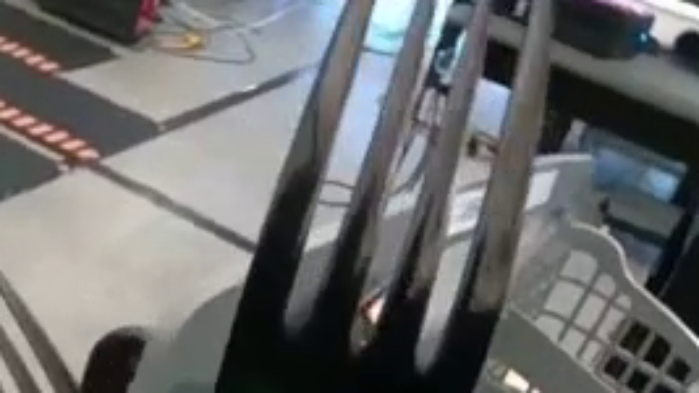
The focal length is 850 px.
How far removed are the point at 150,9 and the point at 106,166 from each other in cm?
122.6

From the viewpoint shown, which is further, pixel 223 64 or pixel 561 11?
pixel 223 64

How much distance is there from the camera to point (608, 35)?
0.974m

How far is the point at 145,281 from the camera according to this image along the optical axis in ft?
6.818

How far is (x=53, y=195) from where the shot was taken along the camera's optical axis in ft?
7.481

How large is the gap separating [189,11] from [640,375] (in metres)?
4.087

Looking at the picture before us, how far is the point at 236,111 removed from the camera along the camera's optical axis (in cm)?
330.4

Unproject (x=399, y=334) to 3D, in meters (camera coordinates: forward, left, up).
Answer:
(0.084, -0.005, -0.014)

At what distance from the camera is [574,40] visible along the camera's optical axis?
3.230 ft

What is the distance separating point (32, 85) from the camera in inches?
112.97

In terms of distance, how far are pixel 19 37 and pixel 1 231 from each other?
144.0 centimetres

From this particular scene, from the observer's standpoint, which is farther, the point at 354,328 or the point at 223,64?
the point at 223,64

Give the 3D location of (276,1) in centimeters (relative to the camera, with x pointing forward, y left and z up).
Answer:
(502.3, 44.5, 112.2)

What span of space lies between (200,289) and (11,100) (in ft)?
3.560

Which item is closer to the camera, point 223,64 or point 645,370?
point 645,370

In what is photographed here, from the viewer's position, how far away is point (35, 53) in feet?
10.307

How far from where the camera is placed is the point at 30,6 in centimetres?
356.6

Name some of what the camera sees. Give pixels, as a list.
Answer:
- fork [394,137]
